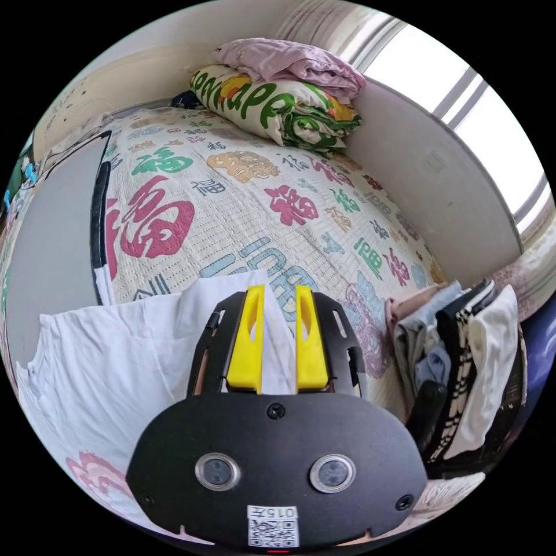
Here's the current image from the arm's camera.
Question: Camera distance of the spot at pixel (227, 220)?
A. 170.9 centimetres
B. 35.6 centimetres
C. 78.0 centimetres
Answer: B.

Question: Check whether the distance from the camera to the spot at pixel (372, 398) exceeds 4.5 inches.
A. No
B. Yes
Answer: B.

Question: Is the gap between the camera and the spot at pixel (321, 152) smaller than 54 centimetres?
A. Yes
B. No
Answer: B.

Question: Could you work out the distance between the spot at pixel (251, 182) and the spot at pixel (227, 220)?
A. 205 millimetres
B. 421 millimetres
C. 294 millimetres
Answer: A.

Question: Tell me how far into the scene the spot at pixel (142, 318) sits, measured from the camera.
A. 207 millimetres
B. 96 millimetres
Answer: A.

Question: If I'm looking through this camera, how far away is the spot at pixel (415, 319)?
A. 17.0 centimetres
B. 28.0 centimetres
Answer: B.

